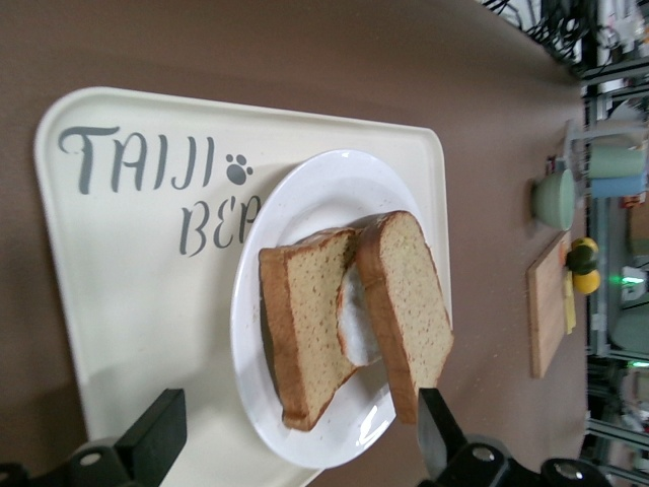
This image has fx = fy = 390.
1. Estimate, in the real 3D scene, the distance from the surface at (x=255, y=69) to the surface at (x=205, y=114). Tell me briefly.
Around 5.5 cm.
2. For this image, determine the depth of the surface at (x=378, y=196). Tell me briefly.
About 31.9 cm from the camera.
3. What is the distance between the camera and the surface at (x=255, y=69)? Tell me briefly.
Maybe 25.9 cm.
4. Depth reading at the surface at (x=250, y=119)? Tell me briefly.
25.4 cm or so.
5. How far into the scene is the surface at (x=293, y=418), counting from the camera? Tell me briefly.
Roughly 24.1 cm.
